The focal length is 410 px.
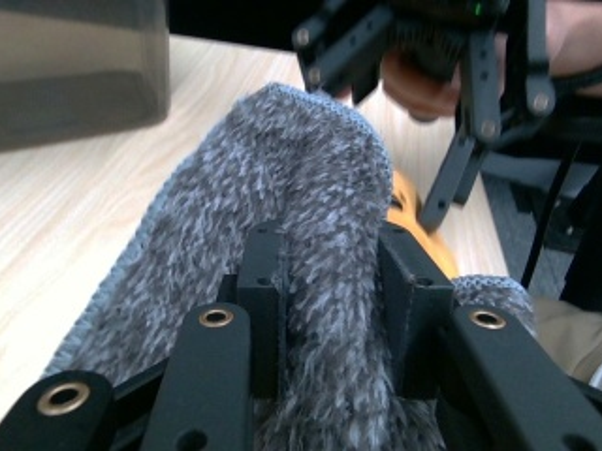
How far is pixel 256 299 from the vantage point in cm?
7.7

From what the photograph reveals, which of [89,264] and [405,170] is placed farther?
[405,170]

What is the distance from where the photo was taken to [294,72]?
453 mm

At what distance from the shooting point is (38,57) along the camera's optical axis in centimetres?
26.7

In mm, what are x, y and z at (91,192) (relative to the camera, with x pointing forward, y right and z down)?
(274, -144, -23)

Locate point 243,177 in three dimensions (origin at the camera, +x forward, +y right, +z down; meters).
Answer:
(0.132, -0.019, -0.015)

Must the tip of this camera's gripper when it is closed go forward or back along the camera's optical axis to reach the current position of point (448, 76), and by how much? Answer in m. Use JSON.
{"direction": "forward", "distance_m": 0.114}

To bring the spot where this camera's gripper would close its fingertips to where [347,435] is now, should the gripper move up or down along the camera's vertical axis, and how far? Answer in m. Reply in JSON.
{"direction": "down", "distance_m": 0.031}

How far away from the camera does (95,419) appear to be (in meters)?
0.054

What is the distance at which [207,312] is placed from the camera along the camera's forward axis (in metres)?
0.073

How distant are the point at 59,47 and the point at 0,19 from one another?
0.111 feet

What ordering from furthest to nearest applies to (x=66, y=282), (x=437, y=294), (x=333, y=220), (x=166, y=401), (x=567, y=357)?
1. (x=567, y=357)
2. (x=66, y=282)
3. (x=333, y=220)
4. (x=437, y=294)
5. (x=166, y=401)

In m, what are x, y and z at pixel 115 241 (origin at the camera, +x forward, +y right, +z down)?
(0.245, -0.113, 0.010)

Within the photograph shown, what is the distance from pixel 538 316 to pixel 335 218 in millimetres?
350

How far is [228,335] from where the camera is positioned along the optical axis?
0.220ft

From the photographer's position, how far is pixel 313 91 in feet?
0.596

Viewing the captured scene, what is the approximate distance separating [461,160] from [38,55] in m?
0.275

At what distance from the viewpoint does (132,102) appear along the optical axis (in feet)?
1.054

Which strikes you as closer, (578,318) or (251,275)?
(251,275)

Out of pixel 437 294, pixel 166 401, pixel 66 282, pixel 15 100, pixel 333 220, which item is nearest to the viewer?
pixel 166 401

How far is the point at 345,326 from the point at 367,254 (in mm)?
19

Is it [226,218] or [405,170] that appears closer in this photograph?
[226,218]

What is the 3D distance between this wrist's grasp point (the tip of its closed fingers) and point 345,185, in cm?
2.0

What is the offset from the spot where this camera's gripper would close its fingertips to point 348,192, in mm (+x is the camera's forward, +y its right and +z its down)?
(0, 7, -17)

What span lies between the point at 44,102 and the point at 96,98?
0.116ft

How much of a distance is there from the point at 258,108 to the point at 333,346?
10.4 centimetres

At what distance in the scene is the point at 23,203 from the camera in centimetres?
26.0
